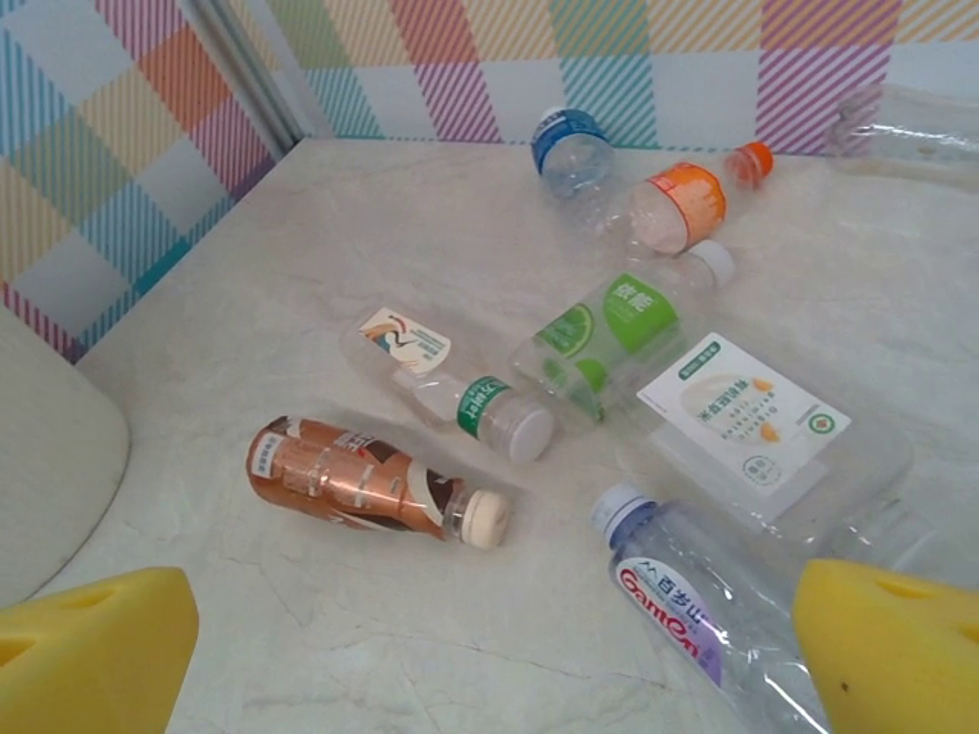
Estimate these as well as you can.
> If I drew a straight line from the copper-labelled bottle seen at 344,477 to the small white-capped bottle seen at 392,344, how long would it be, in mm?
97
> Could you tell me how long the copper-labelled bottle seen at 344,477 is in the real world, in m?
0.165
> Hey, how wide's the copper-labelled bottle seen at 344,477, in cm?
5.1
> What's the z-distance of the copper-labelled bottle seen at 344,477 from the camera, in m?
0.355
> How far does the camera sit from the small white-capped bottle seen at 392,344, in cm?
40.5
